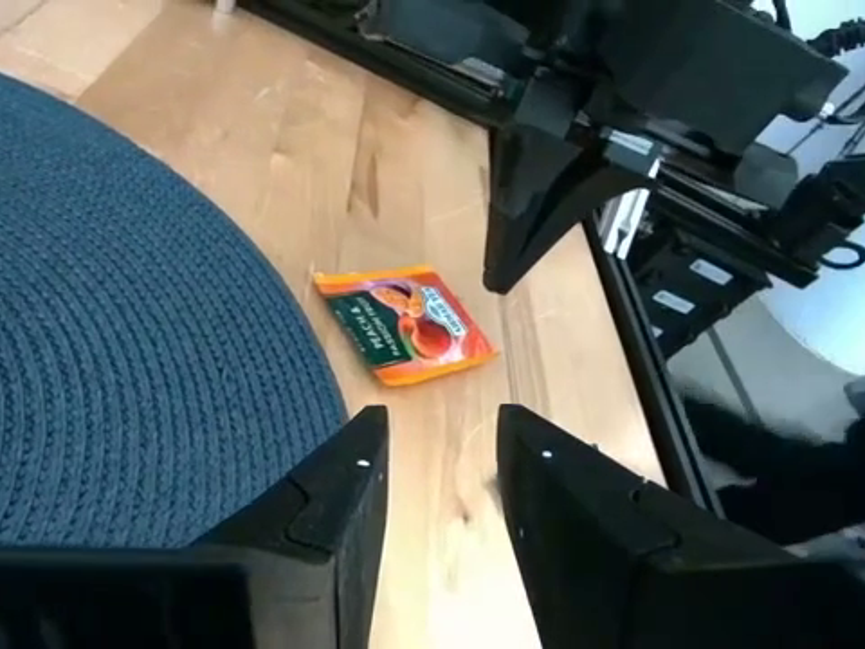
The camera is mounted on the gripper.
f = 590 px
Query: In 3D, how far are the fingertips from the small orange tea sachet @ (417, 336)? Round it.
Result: 0.16 metres.
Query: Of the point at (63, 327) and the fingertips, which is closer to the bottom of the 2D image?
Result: The fingertips.
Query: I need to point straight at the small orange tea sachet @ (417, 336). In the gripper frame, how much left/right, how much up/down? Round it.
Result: Right 0.01 metres / down 0.04 metres.
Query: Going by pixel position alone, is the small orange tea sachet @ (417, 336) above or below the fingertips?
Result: Above.
